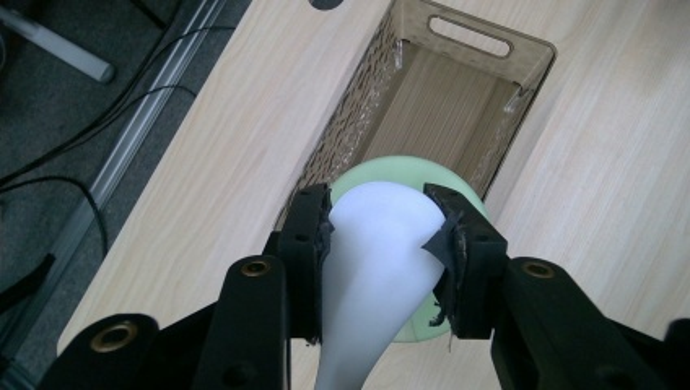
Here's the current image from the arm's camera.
Quick one: depth of the surface at [515, 194] in centimetres? Tell me briefly.
Close to 36 cm.
distance camera the surface at [344, 28]
Measure in centimetres. Tell me briefly.
41 cm from the camera.
In terms of depth, which comes first from the camera: the surface at [493, 189] or the surface at [44, 212]? Tell me briefly.
The surface at [493, 189] is in front.
